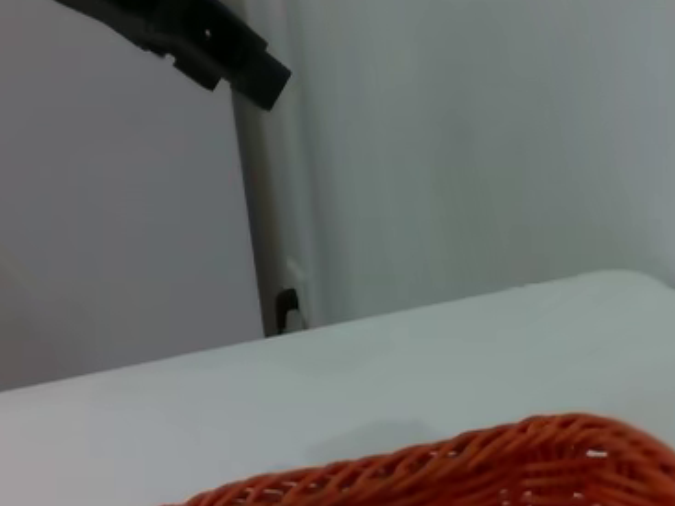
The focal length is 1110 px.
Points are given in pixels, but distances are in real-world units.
the point at (127, 339) to the point at (61, 457) dist: 1.091 meters.
3D dist the point at (322, 293) to the point at (666, 67): 0.945 meters.
distance camera to the point at (61, 457): 0.565 meters.
